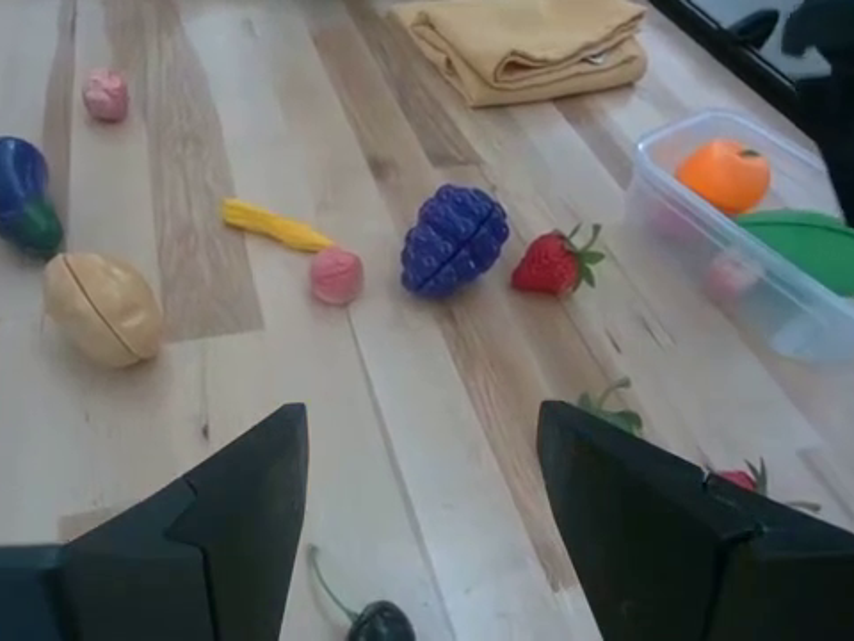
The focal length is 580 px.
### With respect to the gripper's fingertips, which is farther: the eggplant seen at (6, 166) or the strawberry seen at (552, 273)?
The eggplant.

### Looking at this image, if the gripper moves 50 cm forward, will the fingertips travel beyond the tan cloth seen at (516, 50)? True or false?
True.

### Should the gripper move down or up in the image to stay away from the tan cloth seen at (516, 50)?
Down.

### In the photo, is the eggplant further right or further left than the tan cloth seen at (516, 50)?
Left.

